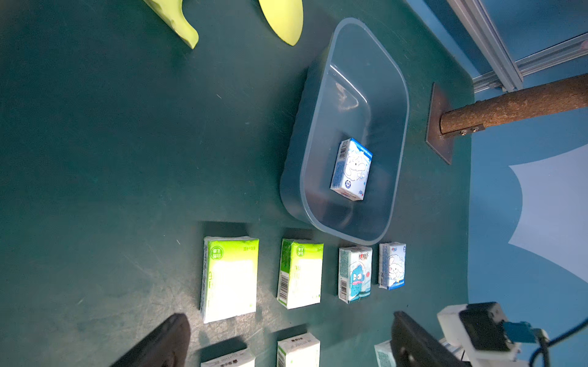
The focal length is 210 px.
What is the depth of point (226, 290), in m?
0.196
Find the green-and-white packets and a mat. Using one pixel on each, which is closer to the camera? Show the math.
Green-and-white packets: at (228, 279), depth ≈ 19.7 cm
Mat: at (95, 159), depth ≈ 16.5 cm
Comparison: 16.5 < 19.7
Answer: mat
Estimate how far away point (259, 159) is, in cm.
24.2
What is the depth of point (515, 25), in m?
0.479
